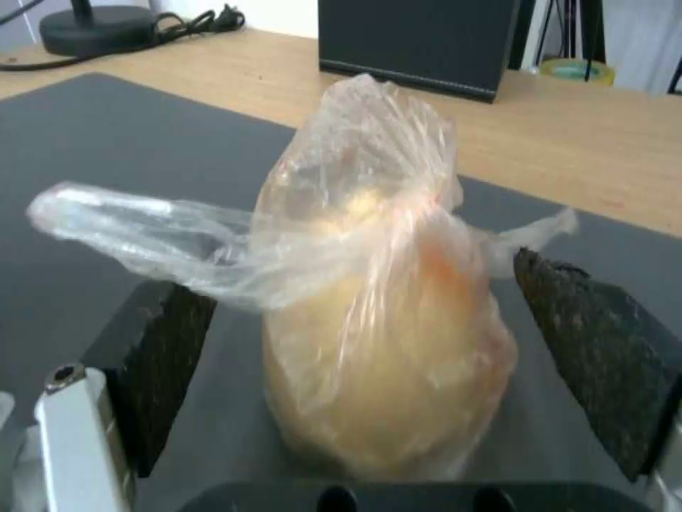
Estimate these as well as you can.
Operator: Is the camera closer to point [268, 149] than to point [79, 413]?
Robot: No
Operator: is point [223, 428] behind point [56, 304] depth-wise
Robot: No
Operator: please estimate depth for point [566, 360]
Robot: 9.8 cm
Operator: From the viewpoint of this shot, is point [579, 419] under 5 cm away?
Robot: No
